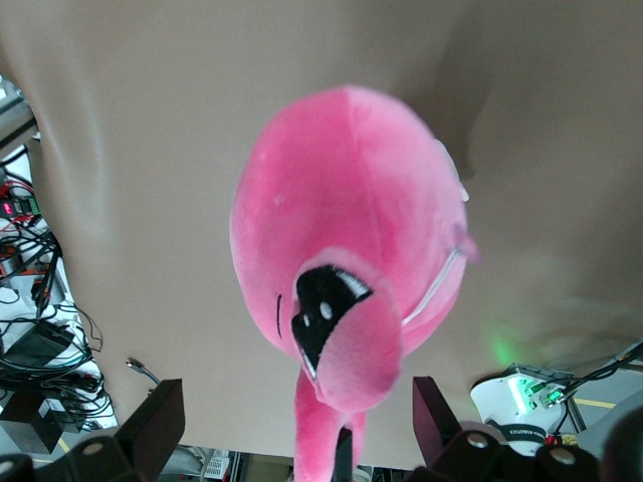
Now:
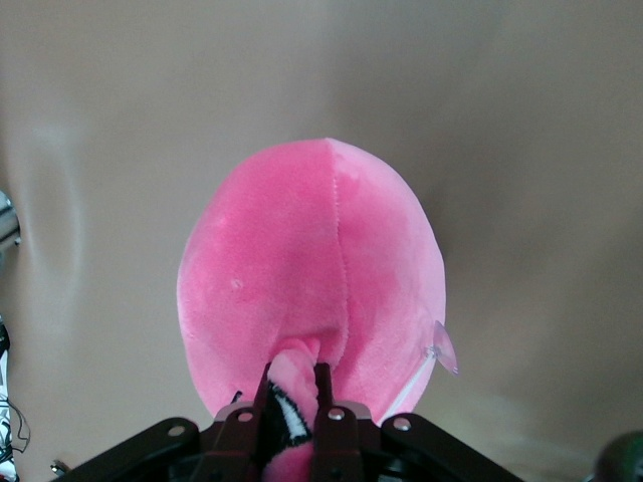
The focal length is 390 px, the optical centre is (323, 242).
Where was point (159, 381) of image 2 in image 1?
[203, 273]
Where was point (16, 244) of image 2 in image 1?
[36, 139]
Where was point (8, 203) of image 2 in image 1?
[18, 94]
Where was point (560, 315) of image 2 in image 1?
[622, 153]
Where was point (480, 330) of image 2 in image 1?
[529, 181]
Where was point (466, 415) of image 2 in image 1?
[515, 279]
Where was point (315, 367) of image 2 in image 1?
moved
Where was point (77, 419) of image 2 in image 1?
[138, 318]
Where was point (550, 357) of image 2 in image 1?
[608, 206]
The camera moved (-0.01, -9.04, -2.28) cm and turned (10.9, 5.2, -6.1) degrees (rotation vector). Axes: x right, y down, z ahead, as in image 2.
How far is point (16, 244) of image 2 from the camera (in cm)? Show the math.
In image 1: (36, 139)
Lens distortion: small
Corrected for the turn = (36, 139) rotated by (-10.9, -5.2, 6.1) degrees = (0, 178)
Shift in y = 178 - 244 = -66 px
Pixels from centre = 178 - 242 = -64 px
Depth = (focal length * move down - pixels from centre * move ahead) / shift = (390 * (-9.04) - (-64) * (-2.28)) / (-66) = (-3525.6 - 145.92) / (-66) = -3671.52 / (-66) = 55.6 cm
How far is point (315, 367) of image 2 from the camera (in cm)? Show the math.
In image 1: it moved, so can't triangulate
Estimated depth: about 15.2 cm
